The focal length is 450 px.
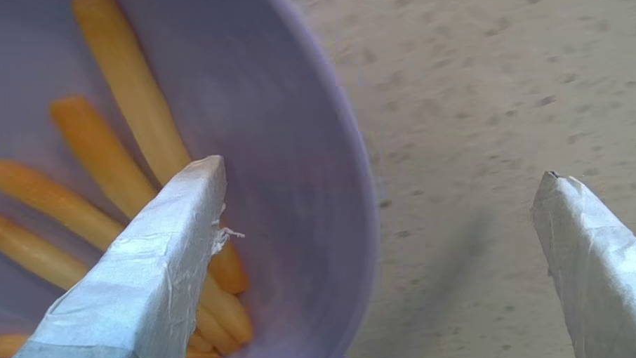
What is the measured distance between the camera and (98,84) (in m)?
0.126

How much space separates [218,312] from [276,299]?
1.9 centimetres

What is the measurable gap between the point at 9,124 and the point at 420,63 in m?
0.116

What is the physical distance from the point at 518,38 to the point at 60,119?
0.406 ft

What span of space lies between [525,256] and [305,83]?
0.095 metres

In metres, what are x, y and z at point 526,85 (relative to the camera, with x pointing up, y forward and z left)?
(0.025, 0.121, -0.056)

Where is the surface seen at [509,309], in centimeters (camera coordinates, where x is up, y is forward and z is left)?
(-4.9, 16.4, -7.1)

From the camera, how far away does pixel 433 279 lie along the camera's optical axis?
15.7 centimetres

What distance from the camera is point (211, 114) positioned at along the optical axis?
12.8 cm

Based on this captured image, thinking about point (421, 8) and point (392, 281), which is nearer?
point (421, 8)

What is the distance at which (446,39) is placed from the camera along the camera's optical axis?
0.116 metres

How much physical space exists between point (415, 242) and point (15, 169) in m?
0.124

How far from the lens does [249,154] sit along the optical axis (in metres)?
0.131

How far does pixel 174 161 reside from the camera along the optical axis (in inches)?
5.05

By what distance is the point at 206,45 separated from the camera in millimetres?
119

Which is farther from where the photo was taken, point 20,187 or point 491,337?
point 491,337

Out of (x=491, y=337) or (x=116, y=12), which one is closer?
(x=116, y=12)

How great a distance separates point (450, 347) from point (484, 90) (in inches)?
4.15

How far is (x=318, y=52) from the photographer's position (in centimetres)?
11.6

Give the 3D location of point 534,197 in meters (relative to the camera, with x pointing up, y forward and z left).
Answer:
(-0.006, 0.139, -0.068)

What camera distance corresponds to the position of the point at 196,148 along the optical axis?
133 mm
